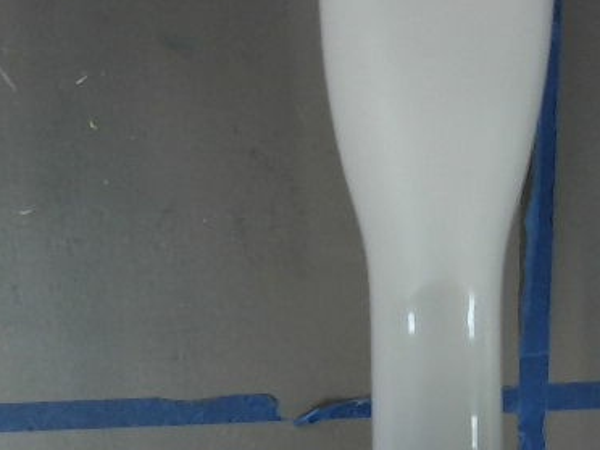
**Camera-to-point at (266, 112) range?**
That's 22.4 cm.

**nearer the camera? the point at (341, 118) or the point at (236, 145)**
Looks like the point at (341, 118).

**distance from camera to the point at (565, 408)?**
Maybe 23.7 cm.

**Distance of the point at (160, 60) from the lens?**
Depth: 22.3 cm.

